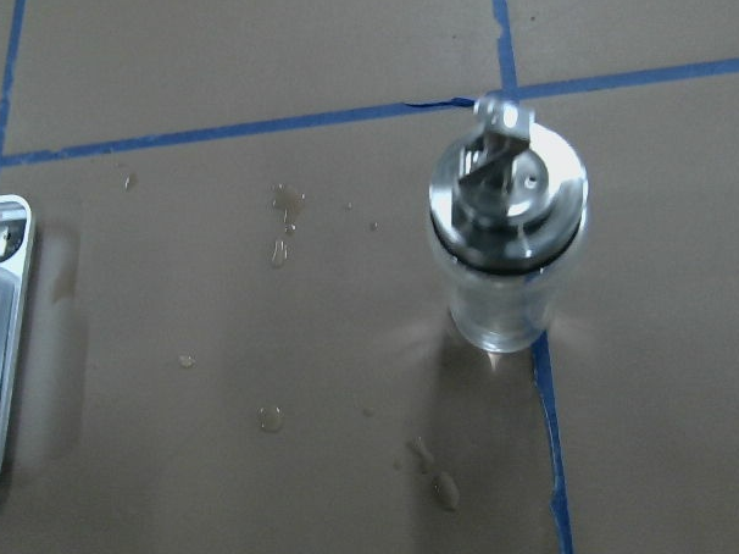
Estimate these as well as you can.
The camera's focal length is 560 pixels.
Work out how far the spot at pixel 720,59 is from the camera's viewpoint.
A: 355 millimetres
B: 597 millimetres

A

Please report the distance between the lens and the spot at pixel 340,467.
A: 153 millimetres
B: 719 millimetres
C: 332 millimetres

C

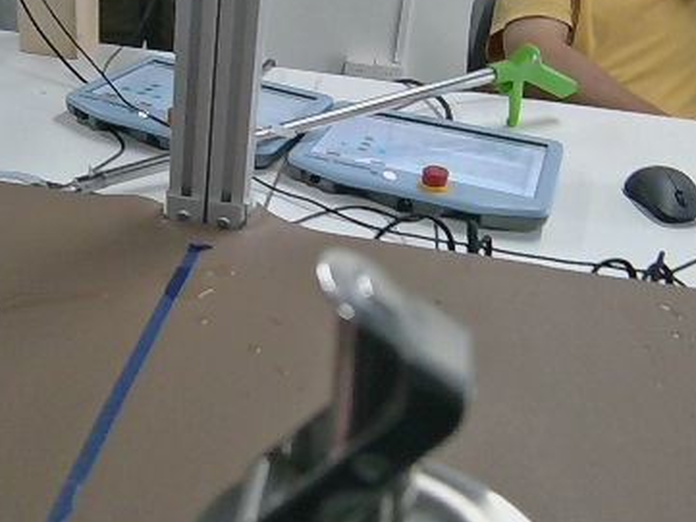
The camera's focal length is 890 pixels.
Work out how far the spot at pixel 598,484 is from the camera's viewpoint.
A: 1032 millimetres
B: 2055 millimetres
C: 518 millimetres

C

Please report the distance between the lens and the spot at pixel 168,334.
A: 326 millimetres
B: 582 millimetres

B

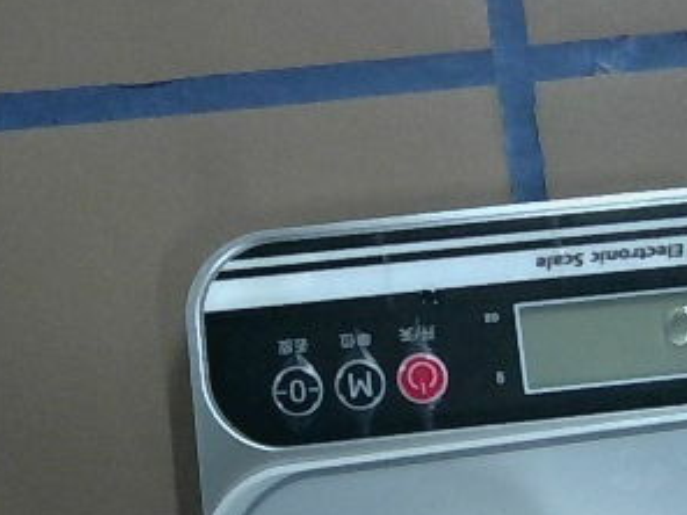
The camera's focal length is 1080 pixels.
Work out how far the spot at pixel 393,513 is from the camera's viewpoint.
A: 232 millimetres
B: 107 millimetres

A

Please report the distance between the lens and the spot at pixel 203,353.
A: 250 millimetres
B: 545 millimetres

A

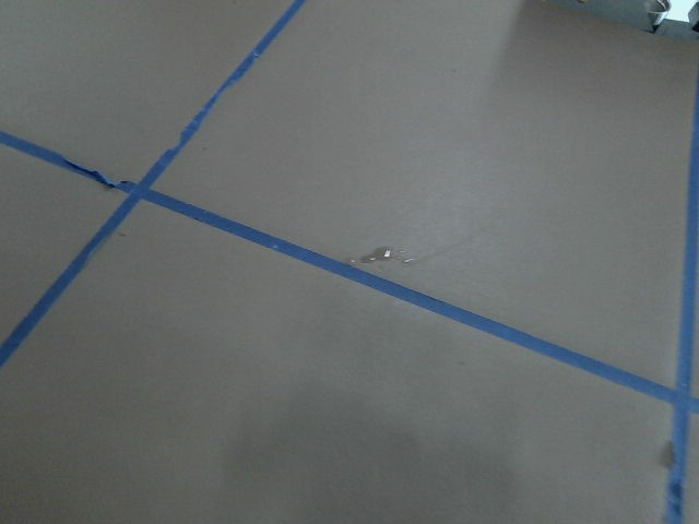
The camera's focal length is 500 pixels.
Work out how far the spot at pixel 273,126 is from the camera's viewpoint.
A: 421 millimetres
B: 170 millimetres
C: 664 millimetres
D: 267 millimetres

A

Please report the distance between the lens and the spot at pixel 267,454.
A: 288 millimetres
B: 414 millimetres
C: 593 millimetres

A

